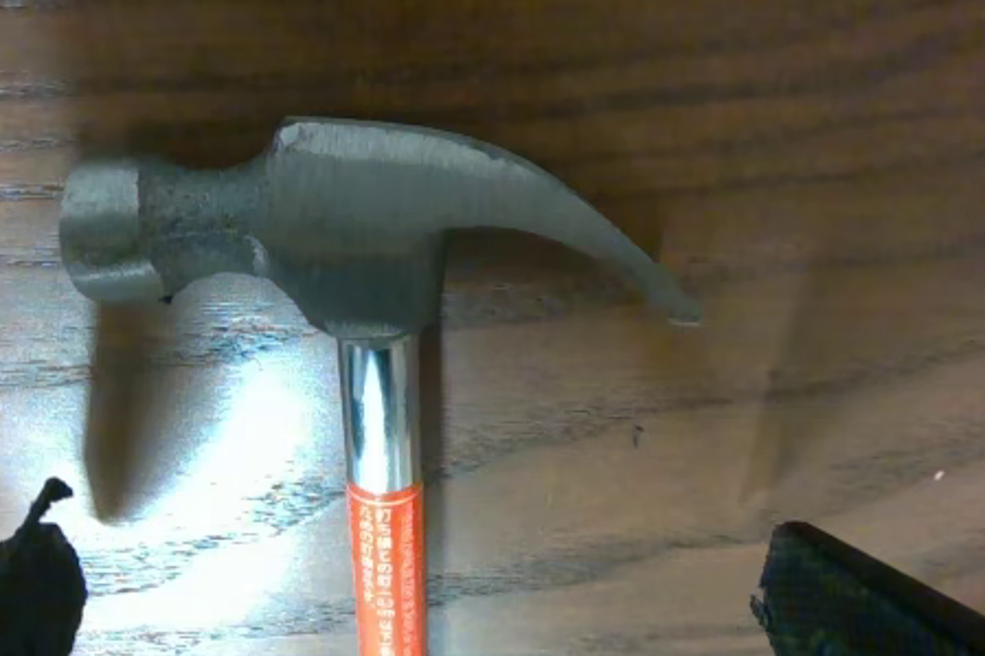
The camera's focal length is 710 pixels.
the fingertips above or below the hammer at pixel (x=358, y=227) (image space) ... Below.
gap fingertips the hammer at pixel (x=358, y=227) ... 5.0 centimeters.
